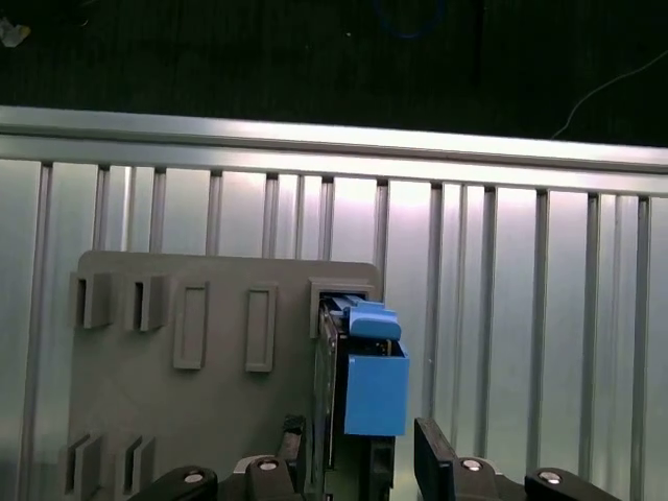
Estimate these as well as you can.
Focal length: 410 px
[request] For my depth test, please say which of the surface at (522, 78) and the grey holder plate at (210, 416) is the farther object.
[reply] In terms of distance to the camera, between the surface at (522, 78) and the grey holder plate at (210, 416) the larger belongs to the surface at (522, 78).
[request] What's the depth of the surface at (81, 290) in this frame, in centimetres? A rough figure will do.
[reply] The surface at (81, 290) is at a depth of 26 centimetres.
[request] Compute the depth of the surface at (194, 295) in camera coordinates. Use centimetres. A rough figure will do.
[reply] Along the camera's viewing axis, the surface at (194, 295) is 27 centimetres out.
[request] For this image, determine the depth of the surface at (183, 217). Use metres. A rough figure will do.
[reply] The surface at (183, 217) sits 0.29 metres from the camera.
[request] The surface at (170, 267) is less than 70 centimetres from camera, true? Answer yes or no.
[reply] Yes.
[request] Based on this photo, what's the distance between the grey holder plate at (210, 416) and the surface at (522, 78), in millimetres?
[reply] Going straight from the grey holder plate at (210, 416) to the surface at (522, 78) covers 1163 millimetres.
